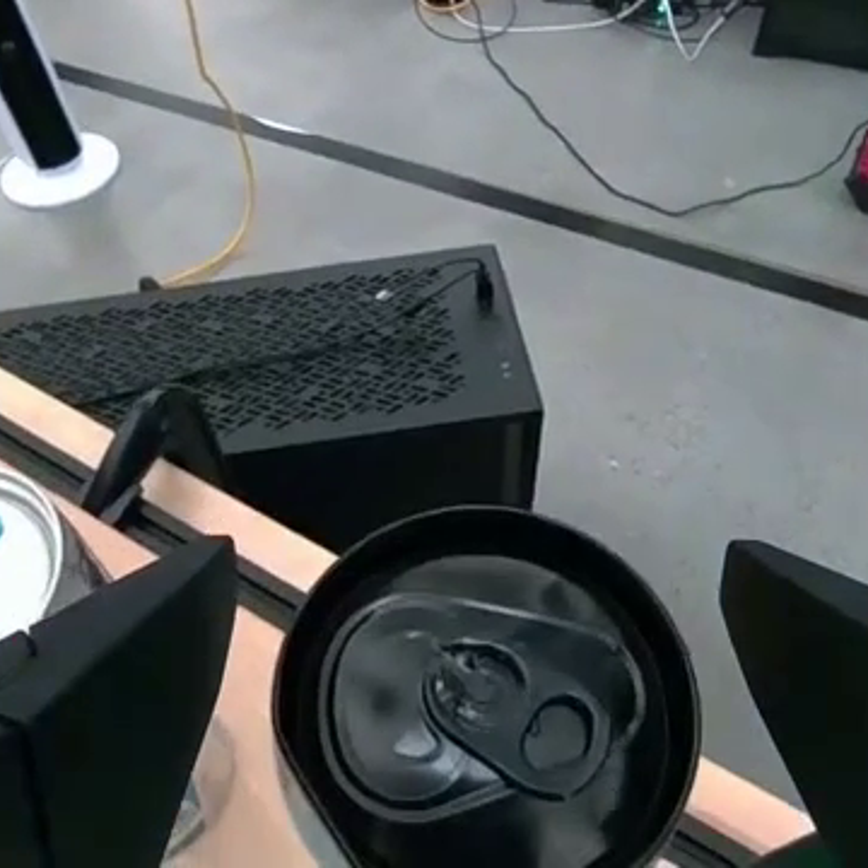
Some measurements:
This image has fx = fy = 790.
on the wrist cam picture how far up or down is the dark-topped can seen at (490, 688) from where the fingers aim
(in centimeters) 1.0 centimeters down.
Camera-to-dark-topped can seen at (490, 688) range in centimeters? 10.1 centimeters.
